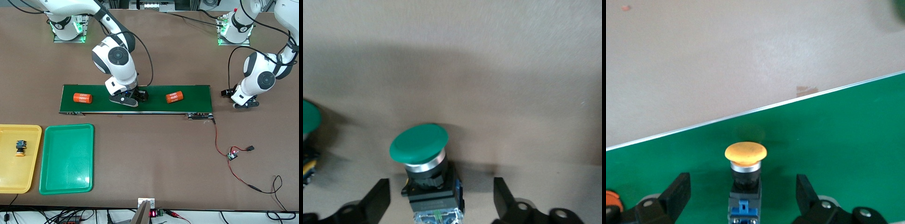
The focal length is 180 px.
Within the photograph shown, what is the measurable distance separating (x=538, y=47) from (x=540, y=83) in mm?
24

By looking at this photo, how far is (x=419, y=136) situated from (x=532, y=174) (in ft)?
0.33

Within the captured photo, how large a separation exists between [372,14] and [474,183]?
0.14 meters

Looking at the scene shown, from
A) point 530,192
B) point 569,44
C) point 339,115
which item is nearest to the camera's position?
point 569,44

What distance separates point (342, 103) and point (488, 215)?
0.16 meters

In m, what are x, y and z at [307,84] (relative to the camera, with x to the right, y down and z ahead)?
(-0.102, -0.021, 0.126)

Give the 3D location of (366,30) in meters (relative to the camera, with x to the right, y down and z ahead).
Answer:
(-0.055, -0.053, 0.112)

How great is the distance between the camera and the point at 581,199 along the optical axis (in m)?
0.16

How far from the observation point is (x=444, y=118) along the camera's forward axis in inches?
5.24

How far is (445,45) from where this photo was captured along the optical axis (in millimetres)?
115

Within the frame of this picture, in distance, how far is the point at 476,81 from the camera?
0.403ft

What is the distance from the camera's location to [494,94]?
0.412 ft

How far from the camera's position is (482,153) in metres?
0.14

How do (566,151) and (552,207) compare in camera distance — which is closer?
(566,151)

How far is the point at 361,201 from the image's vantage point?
11.6 cm

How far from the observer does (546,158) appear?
0.14 m

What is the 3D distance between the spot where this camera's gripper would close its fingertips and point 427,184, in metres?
0.05

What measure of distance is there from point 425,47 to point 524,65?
6.6 centimetres

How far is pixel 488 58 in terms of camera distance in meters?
0.12

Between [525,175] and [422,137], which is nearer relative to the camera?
[422,137]

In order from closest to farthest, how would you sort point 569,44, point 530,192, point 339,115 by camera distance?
point 569,44
point 339,115
point 530,192

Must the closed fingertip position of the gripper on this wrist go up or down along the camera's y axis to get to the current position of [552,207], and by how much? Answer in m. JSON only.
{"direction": "down", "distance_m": 0.022}

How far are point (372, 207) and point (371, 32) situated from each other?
11.4 centimetres

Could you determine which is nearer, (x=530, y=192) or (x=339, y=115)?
(x=339, y=115)

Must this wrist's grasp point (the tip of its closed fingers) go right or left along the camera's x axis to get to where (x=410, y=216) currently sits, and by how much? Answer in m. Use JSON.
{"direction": "left", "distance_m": 0.031}

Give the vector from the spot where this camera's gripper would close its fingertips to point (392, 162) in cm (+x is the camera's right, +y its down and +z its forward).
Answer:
(-4.0, -2.3, -1.6)

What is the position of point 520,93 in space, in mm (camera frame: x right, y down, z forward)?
(46, -14, 125)
